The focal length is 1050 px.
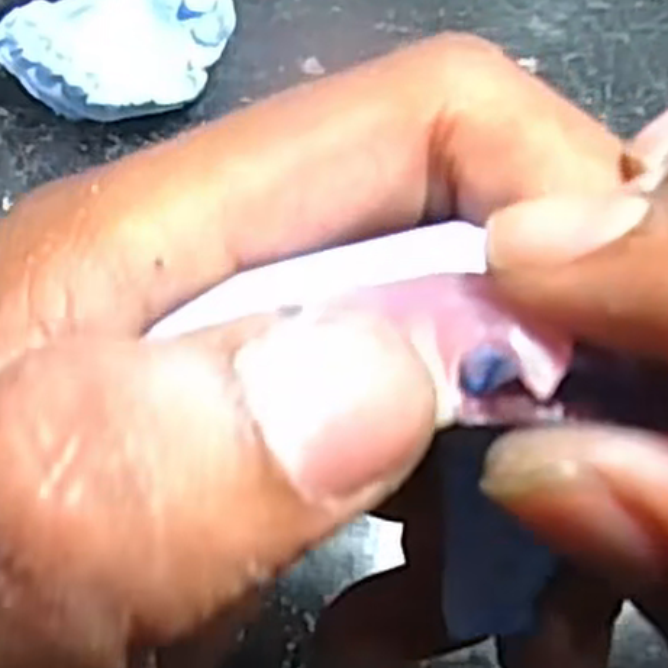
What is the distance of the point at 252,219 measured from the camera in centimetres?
10.5

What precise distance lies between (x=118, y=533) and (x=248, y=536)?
0.45 inches

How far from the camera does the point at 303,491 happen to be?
0.246ft

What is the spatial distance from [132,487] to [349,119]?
0.176 ft

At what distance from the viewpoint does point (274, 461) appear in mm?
73

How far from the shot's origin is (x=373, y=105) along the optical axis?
0.106m

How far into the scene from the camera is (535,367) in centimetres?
8.5

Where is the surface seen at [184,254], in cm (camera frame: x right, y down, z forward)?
(-1.5, -0.8, 10.5)

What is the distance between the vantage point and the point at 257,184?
0.105 metres

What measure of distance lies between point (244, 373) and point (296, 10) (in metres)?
0.239

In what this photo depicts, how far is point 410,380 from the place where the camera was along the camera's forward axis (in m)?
0.081

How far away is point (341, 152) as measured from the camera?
4.16 inches

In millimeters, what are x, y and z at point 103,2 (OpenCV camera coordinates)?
(-61, -88, 270)

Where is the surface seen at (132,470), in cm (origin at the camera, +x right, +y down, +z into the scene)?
(-1.3, 0.8, 6.5)

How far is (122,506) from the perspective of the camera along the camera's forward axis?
0.064 m
